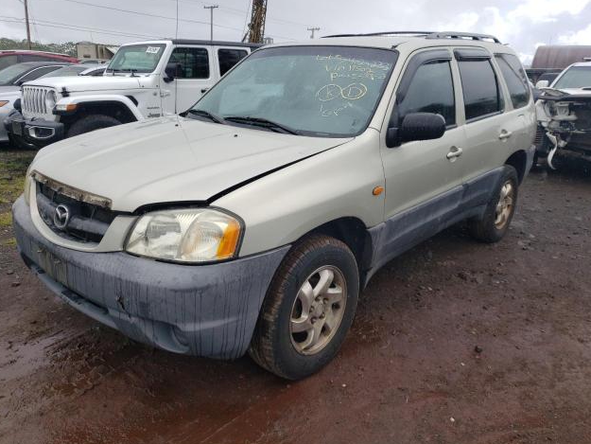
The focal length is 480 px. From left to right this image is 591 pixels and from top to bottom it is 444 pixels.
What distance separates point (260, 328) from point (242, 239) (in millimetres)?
512

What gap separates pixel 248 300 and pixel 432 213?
181 cm

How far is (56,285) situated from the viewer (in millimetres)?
2547

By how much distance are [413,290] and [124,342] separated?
2178 millimetres

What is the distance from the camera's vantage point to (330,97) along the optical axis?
306cm

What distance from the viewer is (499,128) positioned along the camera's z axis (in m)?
4.15

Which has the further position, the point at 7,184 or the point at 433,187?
the point at 7,184

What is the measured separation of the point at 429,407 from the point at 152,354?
1.57 m

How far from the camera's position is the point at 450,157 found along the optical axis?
348 cm

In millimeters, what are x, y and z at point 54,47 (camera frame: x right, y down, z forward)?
(-30533, -22032, 61417)

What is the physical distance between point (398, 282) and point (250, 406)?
1.88 m

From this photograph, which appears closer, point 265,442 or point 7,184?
point 265,442

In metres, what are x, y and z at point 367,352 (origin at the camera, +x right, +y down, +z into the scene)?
(0.44, 0.80, 2.97)

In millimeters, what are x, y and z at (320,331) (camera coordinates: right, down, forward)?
(137, 609, 2694)

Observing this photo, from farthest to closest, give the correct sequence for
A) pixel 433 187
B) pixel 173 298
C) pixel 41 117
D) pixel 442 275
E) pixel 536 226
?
pixel 41 117
pixel 536 226
pixel 442 275
pixel 433 187
pixel 173 298

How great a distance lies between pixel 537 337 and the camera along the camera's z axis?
3.24m

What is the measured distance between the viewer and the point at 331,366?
2811 millimetres

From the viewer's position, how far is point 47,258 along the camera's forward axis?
2449 mm

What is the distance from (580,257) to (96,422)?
4425 millimetres

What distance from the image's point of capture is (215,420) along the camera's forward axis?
7.75ft

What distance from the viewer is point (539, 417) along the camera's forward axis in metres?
2.48

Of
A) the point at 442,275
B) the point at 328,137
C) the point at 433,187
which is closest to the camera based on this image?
the point at 328,137

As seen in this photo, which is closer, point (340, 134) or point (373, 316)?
point (340, 134)
